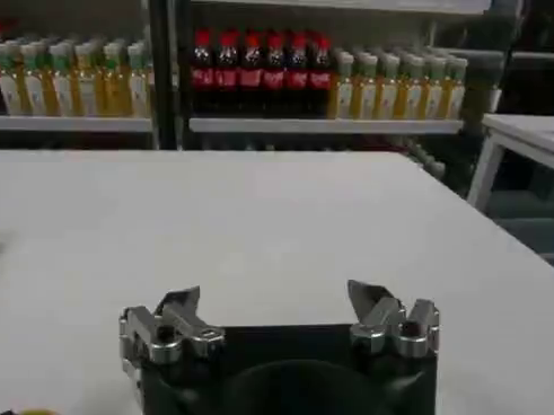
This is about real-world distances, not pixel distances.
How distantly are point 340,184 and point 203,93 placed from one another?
0.72 metres

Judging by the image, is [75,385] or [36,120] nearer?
[75,385]

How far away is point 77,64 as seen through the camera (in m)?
1.07

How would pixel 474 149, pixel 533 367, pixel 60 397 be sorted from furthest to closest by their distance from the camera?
pixel 474 149 > pixel 533 367 > pixel 60 397

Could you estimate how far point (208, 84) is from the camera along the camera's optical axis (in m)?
1.12

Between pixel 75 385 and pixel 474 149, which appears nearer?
pixel 75 385

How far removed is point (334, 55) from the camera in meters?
1.17

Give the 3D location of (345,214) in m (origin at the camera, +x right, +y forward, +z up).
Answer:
(0.089, 0.486, -0.010)

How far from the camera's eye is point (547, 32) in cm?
193.9

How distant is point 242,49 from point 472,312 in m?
1.02

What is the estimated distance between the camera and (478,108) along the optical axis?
3.877 ft

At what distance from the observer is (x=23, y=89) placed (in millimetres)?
1071

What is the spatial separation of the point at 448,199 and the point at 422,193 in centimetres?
3.7

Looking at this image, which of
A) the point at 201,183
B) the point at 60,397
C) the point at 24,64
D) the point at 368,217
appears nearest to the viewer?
the point at 60,397

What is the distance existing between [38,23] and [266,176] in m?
1.20

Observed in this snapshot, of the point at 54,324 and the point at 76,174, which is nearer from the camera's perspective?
the point at 54,324

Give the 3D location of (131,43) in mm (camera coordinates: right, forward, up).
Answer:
(-449, 1143, 505)

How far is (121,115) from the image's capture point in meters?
1.13

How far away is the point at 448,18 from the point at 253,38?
2.651 ft

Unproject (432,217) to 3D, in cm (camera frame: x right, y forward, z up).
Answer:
(20.5, 49.6, -1.3)

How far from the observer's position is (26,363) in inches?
9.88

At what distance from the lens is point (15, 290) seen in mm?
318

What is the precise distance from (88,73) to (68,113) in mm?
135
